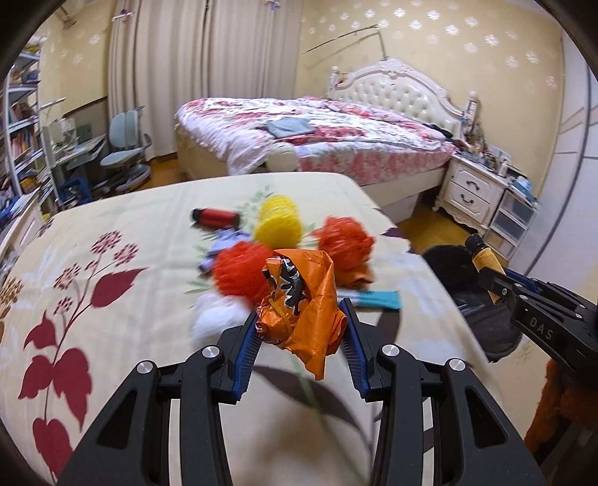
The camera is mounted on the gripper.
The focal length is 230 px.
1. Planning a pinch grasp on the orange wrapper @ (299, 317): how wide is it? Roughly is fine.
0.04 m
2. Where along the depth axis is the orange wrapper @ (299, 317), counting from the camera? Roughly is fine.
0.09 m
